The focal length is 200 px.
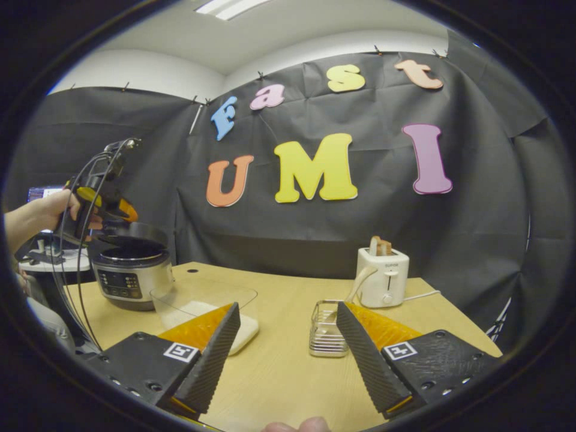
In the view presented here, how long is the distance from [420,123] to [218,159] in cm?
110.7

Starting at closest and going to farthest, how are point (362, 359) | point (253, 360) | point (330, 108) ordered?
1. point (362, 359)
2. point (253, 360)
3. point (330, 108)

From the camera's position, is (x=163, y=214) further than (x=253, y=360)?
Yes

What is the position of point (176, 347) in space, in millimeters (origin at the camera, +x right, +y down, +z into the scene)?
(-51, 66, 59)

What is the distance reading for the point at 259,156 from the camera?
974mm

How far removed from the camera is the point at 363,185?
71.7cm

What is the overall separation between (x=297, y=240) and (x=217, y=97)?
1435mm

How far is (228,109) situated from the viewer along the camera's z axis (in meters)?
1.157

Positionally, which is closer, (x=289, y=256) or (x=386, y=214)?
(x=386, y=214)

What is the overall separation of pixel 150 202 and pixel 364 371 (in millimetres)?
1408

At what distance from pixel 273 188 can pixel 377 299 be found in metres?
0.678

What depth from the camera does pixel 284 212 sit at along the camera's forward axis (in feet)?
2.848

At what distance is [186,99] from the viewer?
1230mm

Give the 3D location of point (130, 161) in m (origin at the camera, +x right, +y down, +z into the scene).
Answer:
(-1.035, -0.446, 0.952)

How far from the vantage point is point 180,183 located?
48.65 inches

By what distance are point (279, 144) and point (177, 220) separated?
89.3 centimetres

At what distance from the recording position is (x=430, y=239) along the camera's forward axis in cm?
59.5

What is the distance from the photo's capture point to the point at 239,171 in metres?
1.029

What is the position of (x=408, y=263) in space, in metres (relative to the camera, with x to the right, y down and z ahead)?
(0.331, 0.139, 0.455)

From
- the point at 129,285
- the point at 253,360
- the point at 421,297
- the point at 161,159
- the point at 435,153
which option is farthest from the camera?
the point at 161,159

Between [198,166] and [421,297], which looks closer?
[421,297]

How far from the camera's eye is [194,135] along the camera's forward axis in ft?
4.217

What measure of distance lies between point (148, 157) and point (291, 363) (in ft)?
4.820
